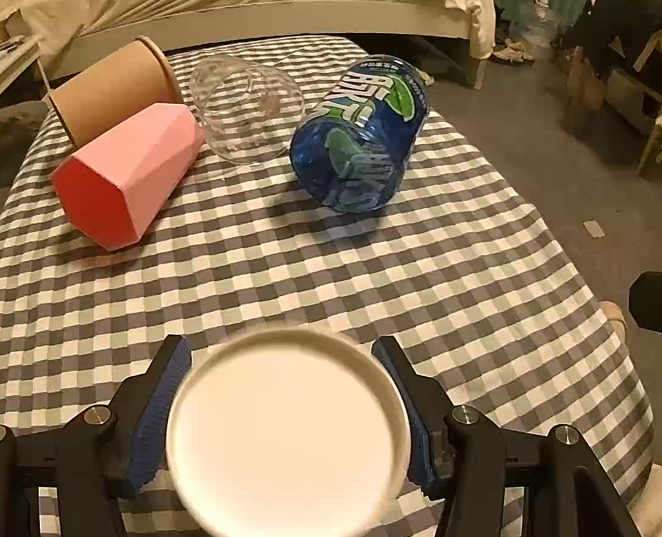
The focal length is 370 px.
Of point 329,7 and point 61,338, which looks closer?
point 61,338

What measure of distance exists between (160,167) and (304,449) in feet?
0.579

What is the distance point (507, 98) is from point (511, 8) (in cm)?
195.4

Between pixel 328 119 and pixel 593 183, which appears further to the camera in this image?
pixel 593 183

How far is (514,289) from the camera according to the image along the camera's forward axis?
0.659ft

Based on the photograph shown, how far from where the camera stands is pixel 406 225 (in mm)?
226

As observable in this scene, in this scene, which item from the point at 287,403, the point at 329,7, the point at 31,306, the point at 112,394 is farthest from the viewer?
the point at 329,7

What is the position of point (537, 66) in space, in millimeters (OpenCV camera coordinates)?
(1421, -1281, 1906)

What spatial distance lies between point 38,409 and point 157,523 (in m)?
0.084

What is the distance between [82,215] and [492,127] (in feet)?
4.803

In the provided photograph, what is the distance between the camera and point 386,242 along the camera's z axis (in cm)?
21.6

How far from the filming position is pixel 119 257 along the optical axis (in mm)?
195

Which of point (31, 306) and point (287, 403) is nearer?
point (287, 403)

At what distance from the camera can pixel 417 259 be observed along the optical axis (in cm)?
21.0

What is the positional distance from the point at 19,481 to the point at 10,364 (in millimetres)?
146

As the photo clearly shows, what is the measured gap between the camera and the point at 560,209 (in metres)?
1.036

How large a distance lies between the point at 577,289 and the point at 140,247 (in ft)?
0.898

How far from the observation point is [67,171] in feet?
0.516

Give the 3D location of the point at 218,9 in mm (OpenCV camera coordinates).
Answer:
(-354, -885, 1003)

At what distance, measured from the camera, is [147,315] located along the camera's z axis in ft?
0.573

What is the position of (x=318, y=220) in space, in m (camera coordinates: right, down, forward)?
(-0.007, -0.029, 0.224)

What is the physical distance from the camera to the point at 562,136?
134.5cm

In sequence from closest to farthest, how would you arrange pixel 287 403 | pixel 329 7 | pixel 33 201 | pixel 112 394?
pixel 287 403, pixel 112 394, pixel 33 201, pixel 329 7
